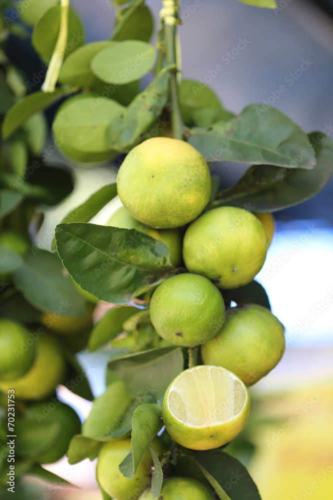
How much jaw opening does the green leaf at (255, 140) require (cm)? 3.3cm
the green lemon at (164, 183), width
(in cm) 4.9cm
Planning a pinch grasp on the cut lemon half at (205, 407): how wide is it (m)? 0.043m
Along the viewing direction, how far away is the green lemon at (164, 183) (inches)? 13.3in
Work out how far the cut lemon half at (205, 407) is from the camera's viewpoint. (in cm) 31.9cm
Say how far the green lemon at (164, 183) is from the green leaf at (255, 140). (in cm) 6.6cm
